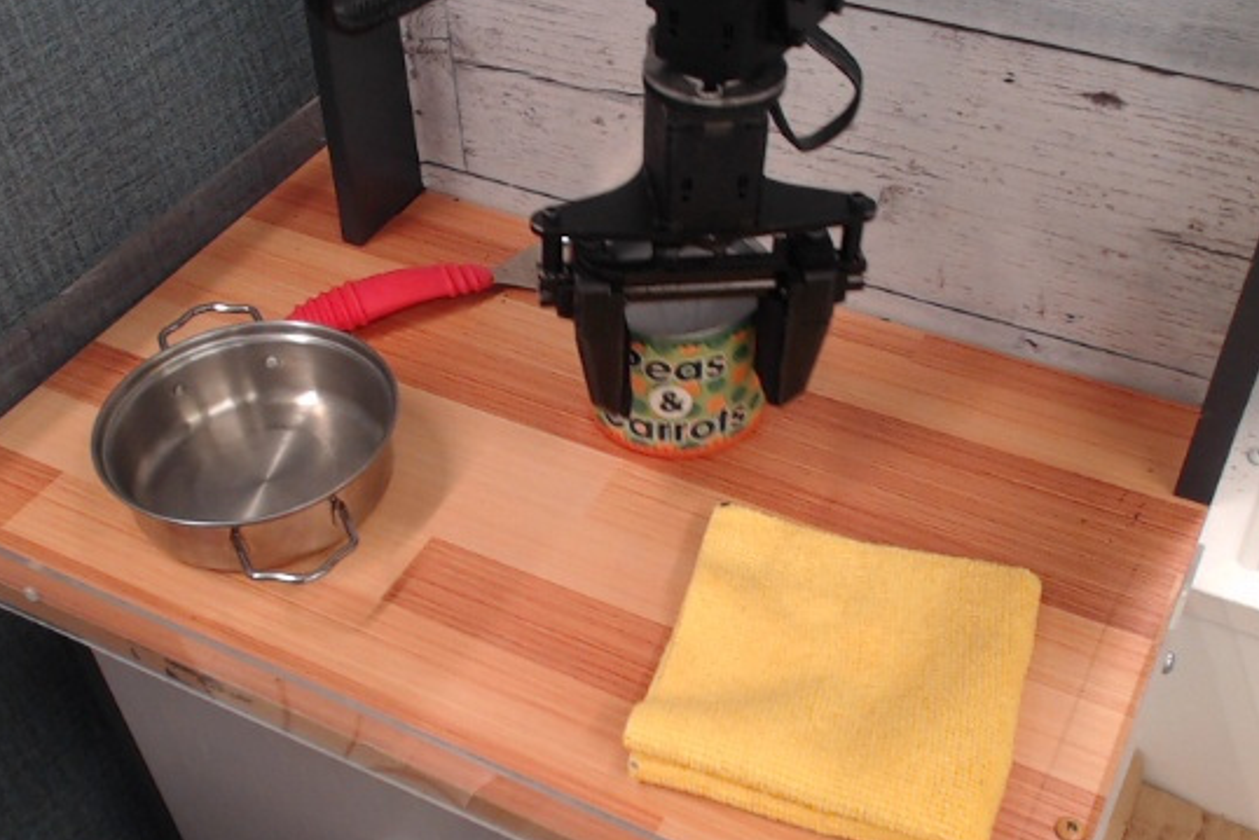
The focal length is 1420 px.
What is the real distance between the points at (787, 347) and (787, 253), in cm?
2.9
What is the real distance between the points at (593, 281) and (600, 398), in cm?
4.3
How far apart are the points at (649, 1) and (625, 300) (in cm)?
8.5
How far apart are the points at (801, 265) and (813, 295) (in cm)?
1.0
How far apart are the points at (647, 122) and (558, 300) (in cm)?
6.0
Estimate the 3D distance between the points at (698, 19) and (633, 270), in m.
0.08
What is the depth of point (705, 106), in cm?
37.8
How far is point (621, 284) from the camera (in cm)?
42.2
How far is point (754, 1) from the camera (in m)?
0.36
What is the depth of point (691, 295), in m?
0.43
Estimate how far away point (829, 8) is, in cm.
39.3
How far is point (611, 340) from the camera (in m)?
0.43
